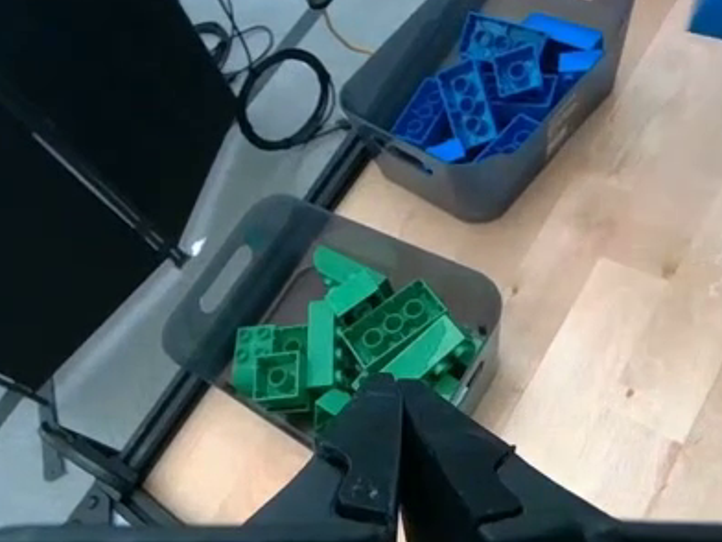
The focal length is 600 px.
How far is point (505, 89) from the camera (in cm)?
45.1
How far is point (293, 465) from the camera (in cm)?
41.6
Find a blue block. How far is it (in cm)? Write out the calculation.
Position in the image: (461, 83)
Edges: (455, 64), (478, 144)
Apparent size = √((478 - 455)² + (144 - 64)²) = 83 px
True size ≈ 6.6 cm
Depth = focal length × true size / apparent size = 600 × 6.6 / 83 = 47.7 cm
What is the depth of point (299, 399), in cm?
38.7
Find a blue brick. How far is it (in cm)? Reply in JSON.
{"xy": [413, 122], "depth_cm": 48.2}
